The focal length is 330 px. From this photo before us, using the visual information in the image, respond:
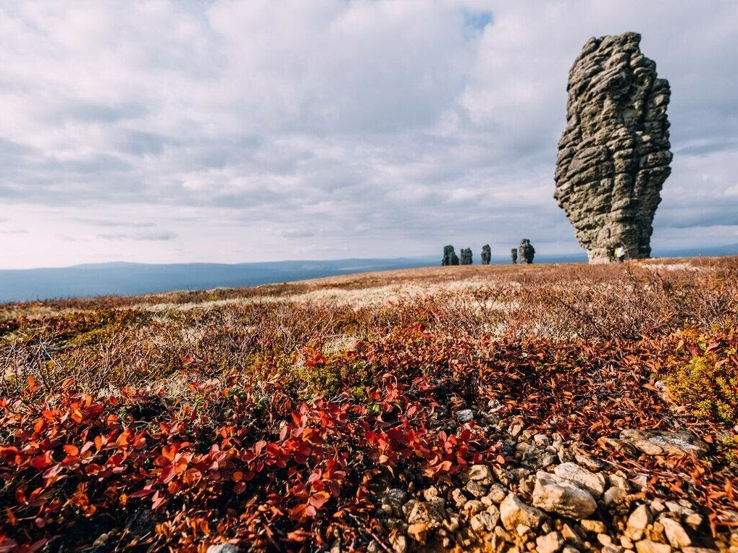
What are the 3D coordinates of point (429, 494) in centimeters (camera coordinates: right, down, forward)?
(58, 212, 318)

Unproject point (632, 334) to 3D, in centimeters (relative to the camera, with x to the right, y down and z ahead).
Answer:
(476, 106, 596)

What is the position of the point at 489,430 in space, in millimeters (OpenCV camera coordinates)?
(1509, 1943, 4126)

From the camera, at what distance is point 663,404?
13.5 ft

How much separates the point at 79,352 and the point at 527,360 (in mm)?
8682

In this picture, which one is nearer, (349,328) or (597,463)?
(597,463)

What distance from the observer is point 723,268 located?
1192 centimetres

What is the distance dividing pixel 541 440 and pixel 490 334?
2794mm

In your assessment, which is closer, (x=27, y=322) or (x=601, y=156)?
(x=27, y=322)

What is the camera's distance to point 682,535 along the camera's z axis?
2454 mm

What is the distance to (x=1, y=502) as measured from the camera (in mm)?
2981

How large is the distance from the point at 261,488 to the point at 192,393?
2031 millimetres

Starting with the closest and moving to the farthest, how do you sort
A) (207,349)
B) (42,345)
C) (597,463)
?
(597,463)
(42,345)
(207,349)

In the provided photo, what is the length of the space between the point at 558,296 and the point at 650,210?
133 ft

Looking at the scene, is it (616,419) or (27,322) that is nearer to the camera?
(616,419)

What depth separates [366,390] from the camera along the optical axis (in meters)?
4.91

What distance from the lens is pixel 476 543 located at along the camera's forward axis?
2720 mm

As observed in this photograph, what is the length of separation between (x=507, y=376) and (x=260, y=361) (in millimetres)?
4288

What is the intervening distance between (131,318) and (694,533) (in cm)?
1632

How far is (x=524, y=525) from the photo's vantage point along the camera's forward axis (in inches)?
108

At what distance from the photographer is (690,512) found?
263 cm

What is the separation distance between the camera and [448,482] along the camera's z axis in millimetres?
3254

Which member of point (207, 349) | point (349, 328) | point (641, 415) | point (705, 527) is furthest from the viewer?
point (349, 328)
